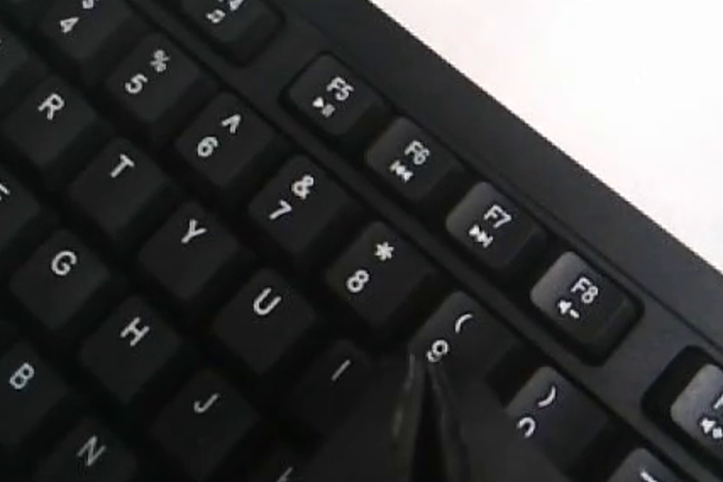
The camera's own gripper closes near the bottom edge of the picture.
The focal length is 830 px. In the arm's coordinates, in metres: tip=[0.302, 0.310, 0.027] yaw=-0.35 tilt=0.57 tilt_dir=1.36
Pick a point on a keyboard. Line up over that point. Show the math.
Keyboard: at (180, 183)
Where the gripper would land: (429, 454)
Gap right in the picture: about -0.046 m
Gap up in the picture: about 0.047 m
Picture right, in the arm's axes = (cos(yaw), sin(yaw)) = (cos(-0.35), sin(-0.35)) = (0.939, -0.343)
Picture up, in the arm's axes = (-sin(yaw), cos(yaw)) = (0.343, 0.939)
Move = gap right * picture right + gap up * picture up = -0.046 * (0.939, -0.343) + 0.047 * (0.343, 0.939) = (-0.027, 0.060) m
Target = tip + move = (0.302, 0.310) + (-0.027, 0.060) = (0.275, 0.370) m
Length of the move = sqrt((-0.027)^2 + 0.060^2) = 0.066 m
Lined up before moving (within 0.02 m)? 0.066 >= 0.02, so no
